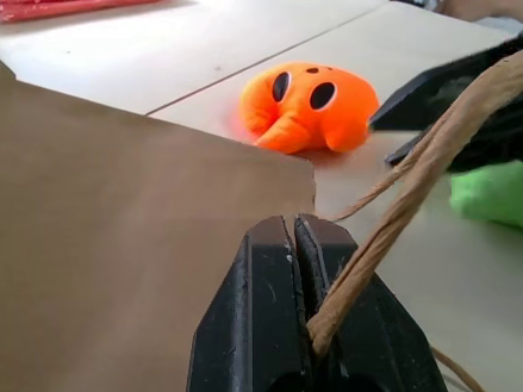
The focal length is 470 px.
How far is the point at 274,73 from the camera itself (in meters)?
0.33

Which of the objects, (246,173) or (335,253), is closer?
(335,253)

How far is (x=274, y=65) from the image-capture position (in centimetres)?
43.9

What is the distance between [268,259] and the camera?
0.07 metres

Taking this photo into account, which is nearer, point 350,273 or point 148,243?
point 350,273

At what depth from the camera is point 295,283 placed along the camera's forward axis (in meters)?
0.07

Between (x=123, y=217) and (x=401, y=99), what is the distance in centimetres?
15.2

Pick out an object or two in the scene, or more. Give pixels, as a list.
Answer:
- cord handle (419, 166)

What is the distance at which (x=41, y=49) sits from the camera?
1.339 ft

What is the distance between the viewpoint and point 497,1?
847 millimetres

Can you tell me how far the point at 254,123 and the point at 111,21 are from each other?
0.845 feet

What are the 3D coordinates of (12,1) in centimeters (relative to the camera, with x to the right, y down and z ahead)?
(-23.3, -18.3, 43.5)

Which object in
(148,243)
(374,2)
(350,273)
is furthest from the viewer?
(374,2)

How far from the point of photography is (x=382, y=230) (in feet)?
0.21

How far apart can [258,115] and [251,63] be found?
131 millimetres

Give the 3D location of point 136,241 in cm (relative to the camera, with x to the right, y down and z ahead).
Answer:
(-4.6, 1.7, 17.4)

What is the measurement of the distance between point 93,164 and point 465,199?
19.5cm

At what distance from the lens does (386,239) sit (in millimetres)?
63
